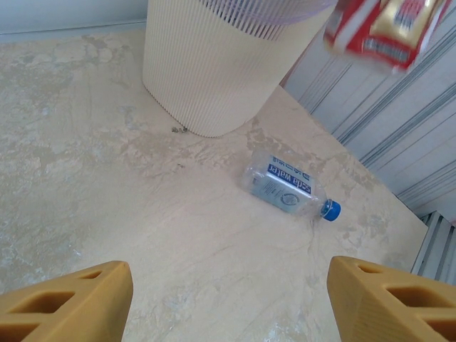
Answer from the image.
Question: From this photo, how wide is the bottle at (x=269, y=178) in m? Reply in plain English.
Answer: The real-world width of the bottle at (x=269, y=178) is close to 0.067 meters.

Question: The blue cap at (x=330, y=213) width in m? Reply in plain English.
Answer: The span of the blue cap at (x=330, y=213) from edge to edge is 0.027 meters.

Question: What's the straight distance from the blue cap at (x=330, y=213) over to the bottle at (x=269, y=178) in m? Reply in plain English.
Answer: The estimated distance from the bottle at (x=269, y=178) to the blue cap at (x=330, y=213) is 0.119 meters.

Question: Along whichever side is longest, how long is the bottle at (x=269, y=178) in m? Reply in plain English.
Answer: The actual length of the bottle at (x=269, y=178) is close to 0.162 meters.

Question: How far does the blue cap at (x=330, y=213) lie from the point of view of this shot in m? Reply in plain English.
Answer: The distance from the camera to the blue cap at (x=330, y=213) is 0.436 meters.

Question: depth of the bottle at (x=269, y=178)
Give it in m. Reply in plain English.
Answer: The depth of the bottle at (x=269, y=178) is 0.407 meters.

